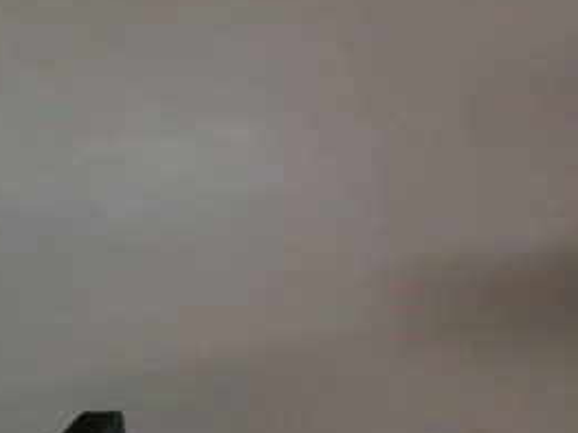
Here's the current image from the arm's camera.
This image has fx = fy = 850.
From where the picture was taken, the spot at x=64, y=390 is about 33.9cm away.
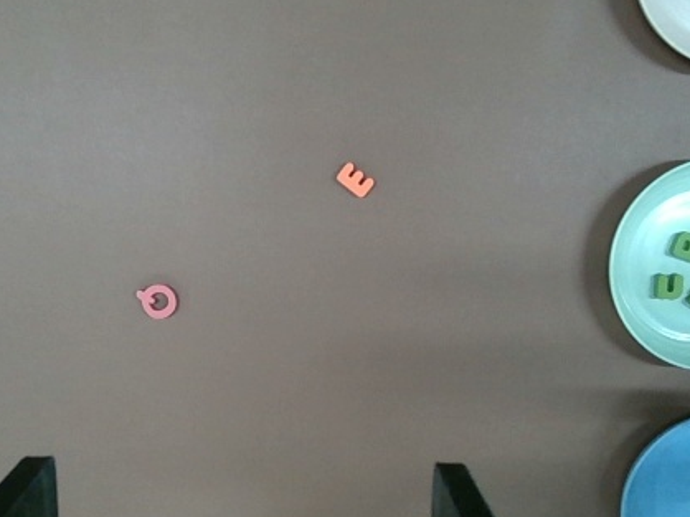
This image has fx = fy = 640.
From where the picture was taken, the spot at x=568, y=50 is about 60.6cm away.
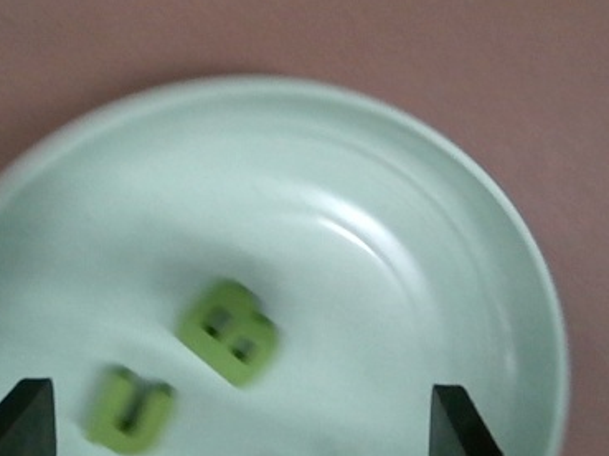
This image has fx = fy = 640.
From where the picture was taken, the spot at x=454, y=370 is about 22.1cm away.
